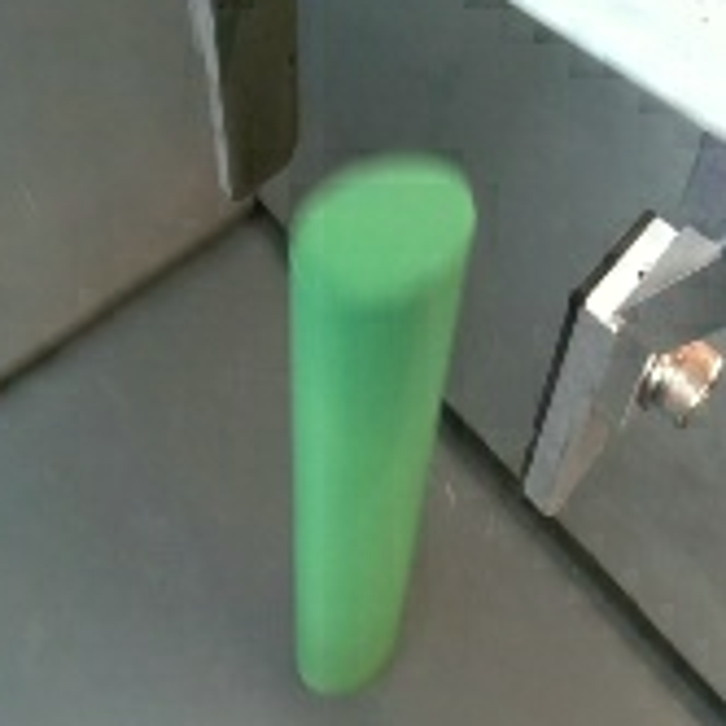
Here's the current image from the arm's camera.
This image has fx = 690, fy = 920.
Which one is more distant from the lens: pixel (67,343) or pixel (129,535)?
pixel (67,343)
